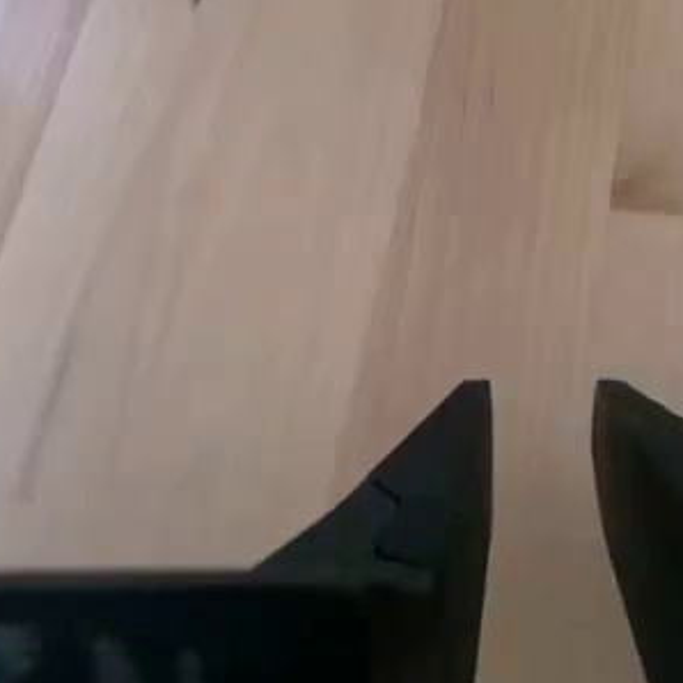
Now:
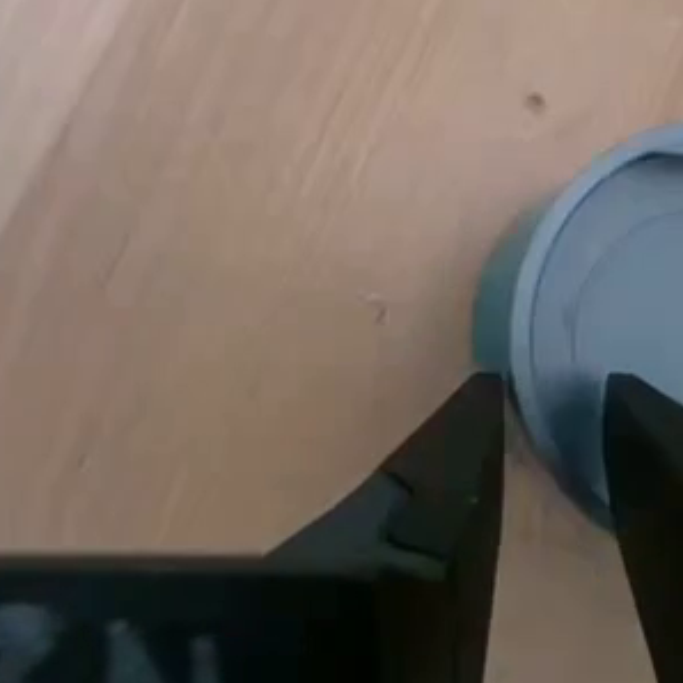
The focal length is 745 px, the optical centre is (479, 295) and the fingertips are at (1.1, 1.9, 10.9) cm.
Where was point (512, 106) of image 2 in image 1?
[682, 363]
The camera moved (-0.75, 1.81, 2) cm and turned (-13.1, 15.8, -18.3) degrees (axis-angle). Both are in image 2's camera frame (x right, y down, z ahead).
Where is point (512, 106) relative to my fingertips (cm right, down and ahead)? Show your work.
Same point in image 1: (682, 363)
Lens distortion: small
Corrected for the turn = (682, 363) rotated by (13.1, -15.8, 18.3) degrees = (471, 221)
Parallax in y = 221 - 106 = 115 px
Pixels from centre = 221 - 295 = -74 px
Depth = (focal length × move down - pixels from centre × move ahead) / parallax = (745 × 1.81 - (-74) × 2) / 115 = (1348.45 - (-148)) / 115 = 1496.45 / 115 = 13.0 cm
Right of the camera = (x - centre x) × depth / focal length = (512 - 479) × 13.0 / 745 = 0.6 cm
Down from the camera = (y - centre y) × depth / focal length = (106 - 295) × 13.0 / 745 = -3.3 cm
From the fingertips = (right, down, depth) - fingertips = (0.6, -3.3, 13.0) - (1.1, 1.9, 10.9) = (-0.5, -5.2, 2.1) cm
Is that point where the fingertips would close? no
